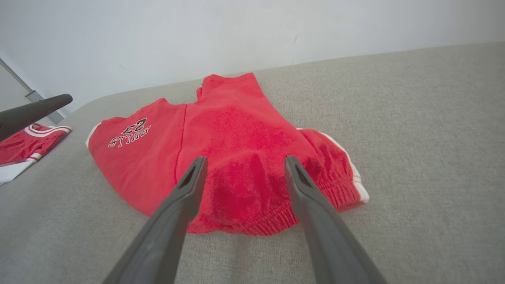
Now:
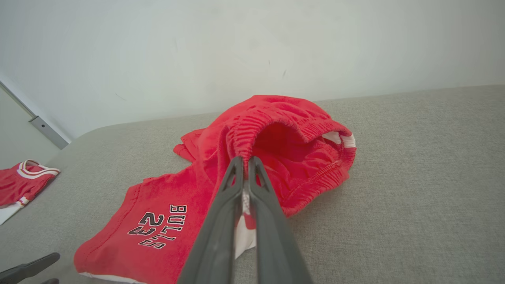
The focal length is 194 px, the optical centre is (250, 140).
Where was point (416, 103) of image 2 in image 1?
[430, 48]
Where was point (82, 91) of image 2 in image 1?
[82, 61]
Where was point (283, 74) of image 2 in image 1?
[294, 35]
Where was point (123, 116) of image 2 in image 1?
[125, 88]
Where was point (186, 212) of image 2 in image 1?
hidden
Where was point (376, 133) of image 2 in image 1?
[398, 69]
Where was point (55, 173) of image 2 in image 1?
[67, 130]
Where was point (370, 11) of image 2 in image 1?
out of view
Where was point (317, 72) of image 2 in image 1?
[327, 33]
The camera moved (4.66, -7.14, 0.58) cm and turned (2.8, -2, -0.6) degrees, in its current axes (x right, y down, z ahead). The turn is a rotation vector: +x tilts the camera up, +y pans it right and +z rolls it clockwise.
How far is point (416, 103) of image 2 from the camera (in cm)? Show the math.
Match in image 1: (430, 48)
Lens distortion: too large to triangulate
Depth: about 28.1 cm
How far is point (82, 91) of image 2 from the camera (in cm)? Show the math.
Match in image 1: (82, 61)
Lens distortion: too large to triangulate
Depth: about 66.6 cm
